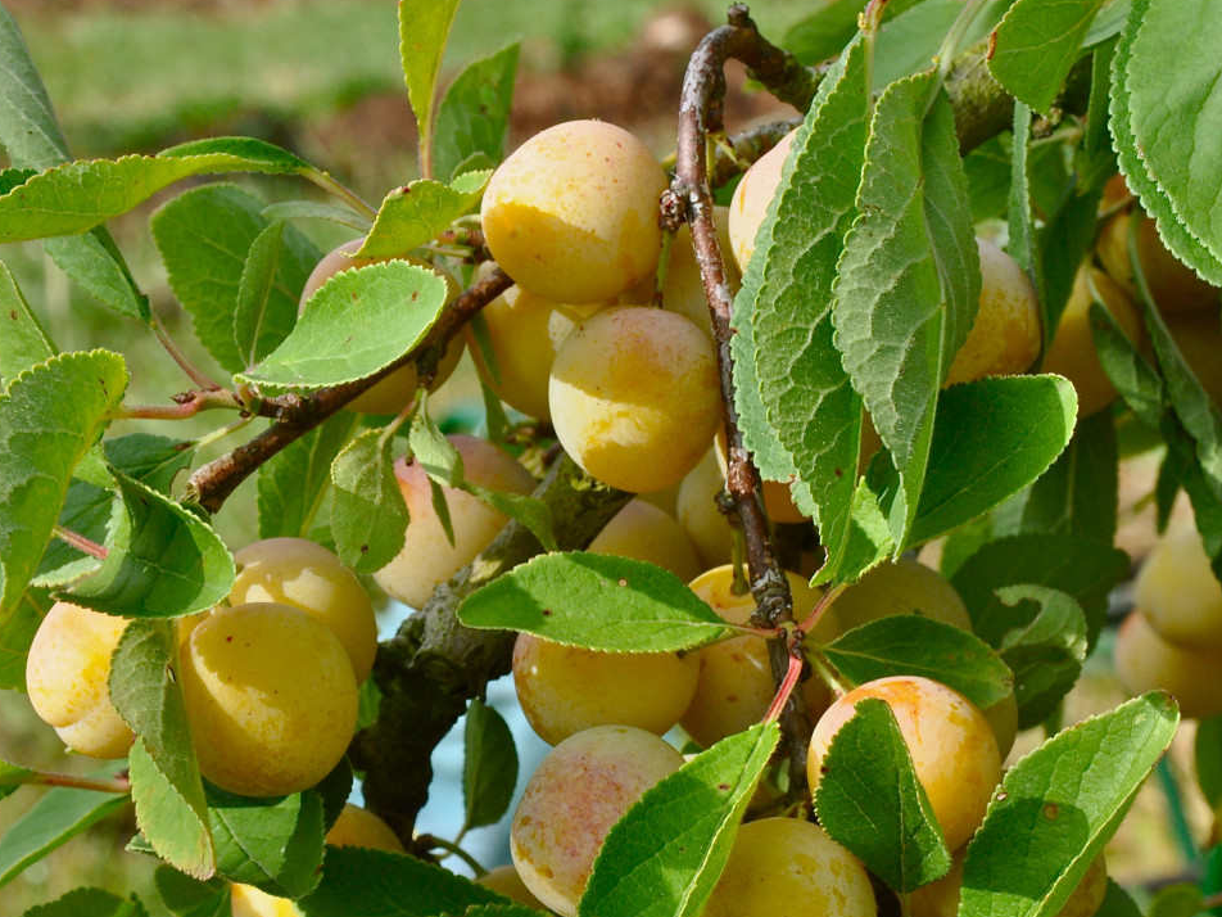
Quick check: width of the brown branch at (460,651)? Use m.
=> About 0.021 metres.
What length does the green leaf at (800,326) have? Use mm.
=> About 80 millimetres.
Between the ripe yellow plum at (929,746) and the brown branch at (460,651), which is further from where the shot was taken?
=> The brown branch.
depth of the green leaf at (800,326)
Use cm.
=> About 31.1 centimetres.
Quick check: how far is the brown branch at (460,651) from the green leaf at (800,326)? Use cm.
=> About 12.1 centimetres.
